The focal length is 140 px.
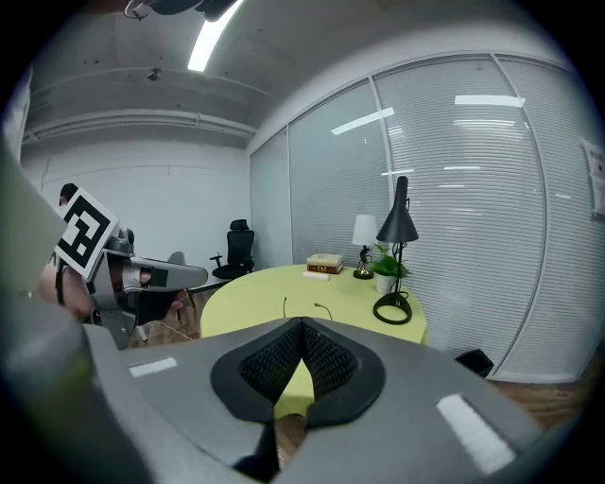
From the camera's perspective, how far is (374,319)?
1.411 feet

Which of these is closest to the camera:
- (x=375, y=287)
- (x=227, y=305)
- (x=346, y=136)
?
(x=227, y=305)

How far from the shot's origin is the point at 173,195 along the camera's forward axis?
1.72 m

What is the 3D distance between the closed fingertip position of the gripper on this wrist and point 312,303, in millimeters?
508

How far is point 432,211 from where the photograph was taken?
0.71 metres

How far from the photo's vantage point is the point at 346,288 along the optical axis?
697 millimetres

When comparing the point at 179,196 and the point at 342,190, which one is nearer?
the point at 342,190

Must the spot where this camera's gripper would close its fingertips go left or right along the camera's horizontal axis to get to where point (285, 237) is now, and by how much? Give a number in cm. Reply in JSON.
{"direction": "left", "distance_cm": 20.1}

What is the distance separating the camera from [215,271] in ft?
6.24

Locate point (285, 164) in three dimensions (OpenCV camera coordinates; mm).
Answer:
(-220, -1013, 1681)

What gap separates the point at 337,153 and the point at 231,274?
196.7 centimetres

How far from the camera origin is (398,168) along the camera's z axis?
0.82 metres

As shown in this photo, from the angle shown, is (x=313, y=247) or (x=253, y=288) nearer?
(x=253, y=288)

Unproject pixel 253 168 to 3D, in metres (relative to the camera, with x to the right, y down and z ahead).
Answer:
(-0.859, -1.339, 2.291)

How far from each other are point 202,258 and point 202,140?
2086 mm

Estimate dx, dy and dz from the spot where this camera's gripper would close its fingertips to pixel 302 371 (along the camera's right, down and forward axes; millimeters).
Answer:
(7, 242, 160)

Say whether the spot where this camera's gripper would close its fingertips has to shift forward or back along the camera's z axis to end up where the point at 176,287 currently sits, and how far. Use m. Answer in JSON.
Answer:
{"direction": "forward", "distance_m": 0.024}

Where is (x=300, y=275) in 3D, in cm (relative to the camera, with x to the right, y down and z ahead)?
(-1.3, 20.6, 91.3)

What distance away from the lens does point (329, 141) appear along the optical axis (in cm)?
118.7

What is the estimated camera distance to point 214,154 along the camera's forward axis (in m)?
2.05

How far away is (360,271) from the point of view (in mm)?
855

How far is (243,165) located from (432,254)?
3.01 metres

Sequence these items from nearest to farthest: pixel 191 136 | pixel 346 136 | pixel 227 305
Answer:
pixel 227 305, pixel 346 136, pixel 191 136

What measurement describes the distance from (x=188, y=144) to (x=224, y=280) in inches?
98.38

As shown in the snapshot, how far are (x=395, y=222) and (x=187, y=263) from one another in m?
2.63

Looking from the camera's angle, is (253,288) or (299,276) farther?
(299,276)

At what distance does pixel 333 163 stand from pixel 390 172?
0.54 meters
